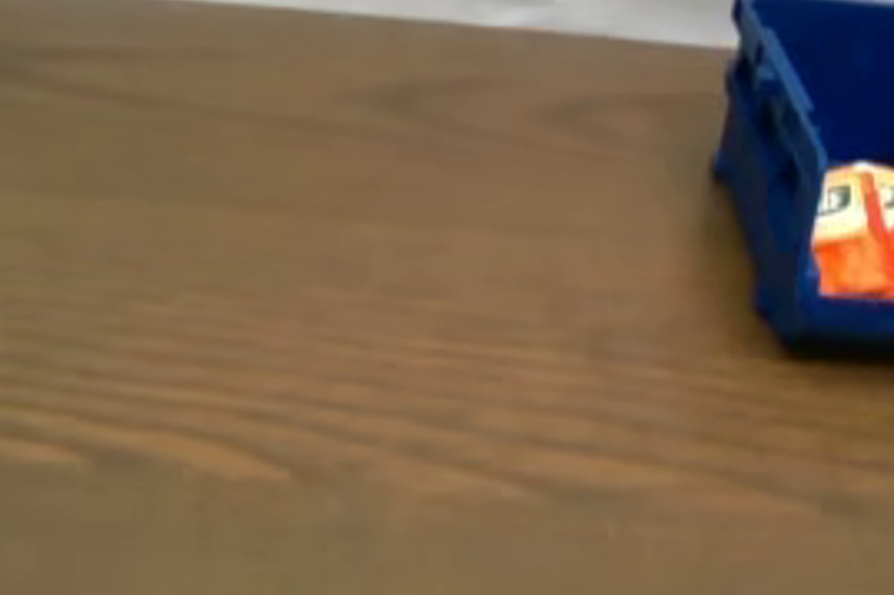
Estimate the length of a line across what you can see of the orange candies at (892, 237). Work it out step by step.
Actual size: about 5.1 cm
Endpoints: (892, 167), (892, 300)
Size in pixels = 300 - 167 = 133 px
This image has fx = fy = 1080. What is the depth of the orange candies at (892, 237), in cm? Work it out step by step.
Distance = focal length * actual size / size in pixels = 1080 * 5.1 / 133 = 41.4 cm
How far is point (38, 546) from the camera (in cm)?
29.1
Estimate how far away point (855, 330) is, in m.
0.366
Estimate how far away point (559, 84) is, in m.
0.560
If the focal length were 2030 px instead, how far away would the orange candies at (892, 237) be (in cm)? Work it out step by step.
Distance = focal length * actual size / size in pixels = 2030 * 5.1 / 133 = 77.8 cm
